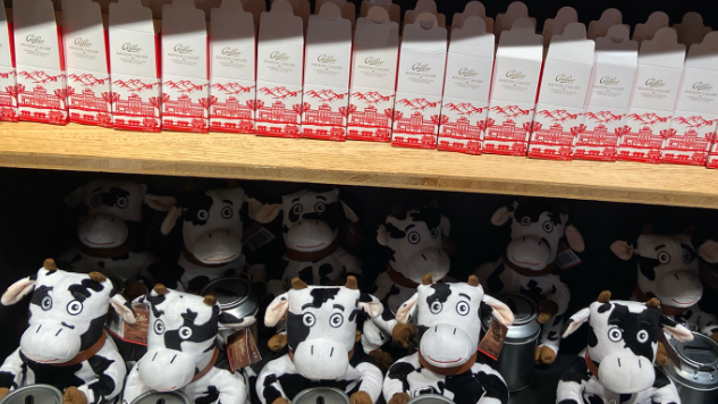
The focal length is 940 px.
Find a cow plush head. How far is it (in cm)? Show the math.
Pixel: (64, 312)
Endpoints: (28, 322), (120, 295)
Size in the image = √((120 - 28)² + (322 - 295)²) = 96 px
True size ≈ 11.5 cm
Distance = focal length · true size / size in the image = 940 · 11.5 / 96 = 112.6 cm
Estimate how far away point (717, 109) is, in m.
1.105
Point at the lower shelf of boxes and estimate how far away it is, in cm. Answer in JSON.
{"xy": [368, 167], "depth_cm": 109.1}
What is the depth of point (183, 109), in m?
1.118
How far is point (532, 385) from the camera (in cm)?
132.6
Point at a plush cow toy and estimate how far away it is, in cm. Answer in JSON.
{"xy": [452, 365], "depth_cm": 114.2}
